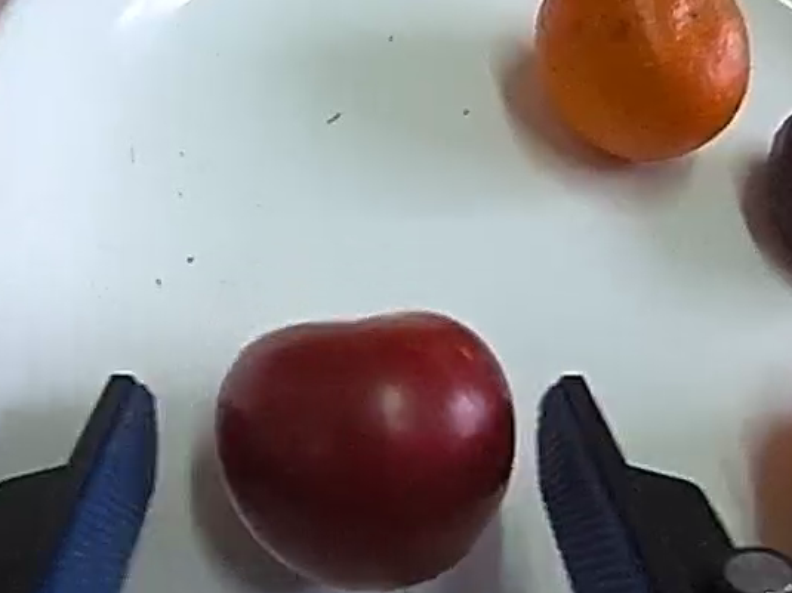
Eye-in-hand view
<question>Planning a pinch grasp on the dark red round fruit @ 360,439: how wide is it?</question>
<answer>0.036m</answer>
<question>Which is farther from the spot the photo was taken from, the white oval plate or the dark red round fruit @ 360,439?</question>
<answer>the white oval plate</answer>
